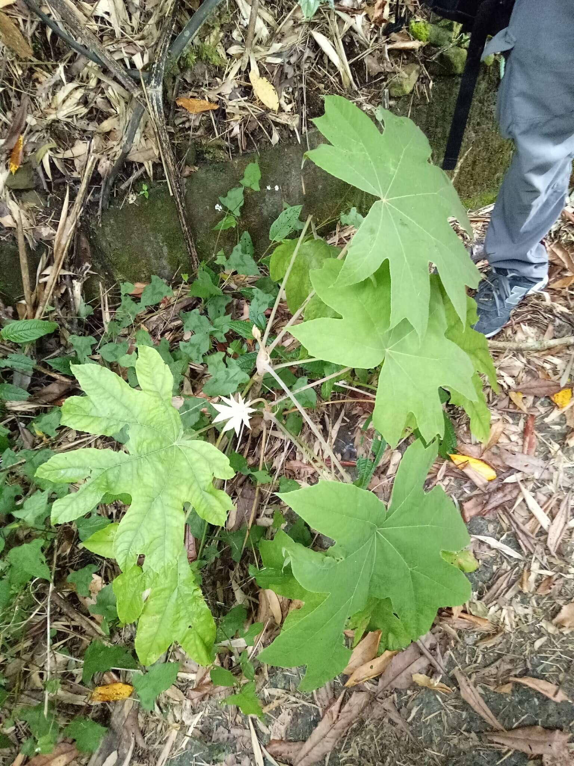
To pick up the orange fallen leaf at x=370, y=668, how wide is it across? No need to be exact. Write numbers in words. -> Three centimetres.
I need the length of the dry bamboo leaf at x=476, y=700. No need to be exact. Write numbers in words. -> Fifteen centimetres.
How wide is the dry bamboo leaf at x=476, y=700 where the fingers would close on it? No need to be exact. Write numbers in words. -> Three centimetres.
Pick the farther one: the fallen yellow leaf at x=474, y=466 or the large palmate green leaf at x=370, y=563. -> The fallen yellow leaf.
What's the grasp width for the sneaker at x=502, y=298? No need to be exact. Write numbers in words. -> Ten centimetres.
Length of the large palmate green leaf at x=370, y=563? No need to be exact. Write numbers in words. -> Thirty-nine centimetres.
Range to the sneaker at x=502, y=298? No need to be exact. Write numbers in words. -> One hundred twenty-two centimetres.
